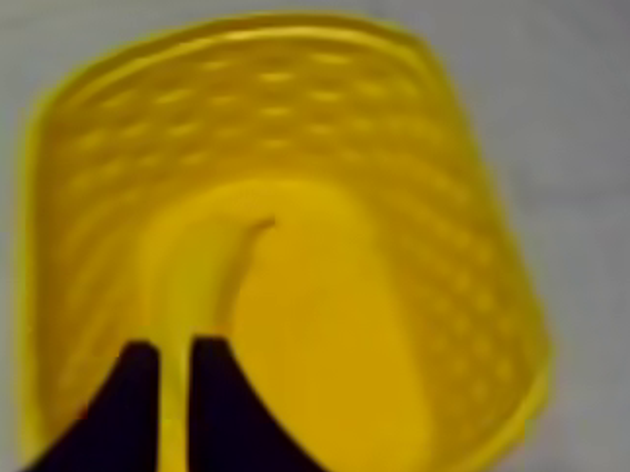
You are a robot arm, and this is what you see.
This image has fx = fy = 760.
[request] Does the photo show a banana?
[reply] Yes
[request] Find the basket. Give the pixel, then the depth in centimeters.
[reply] (47, 151), 28.8 cm
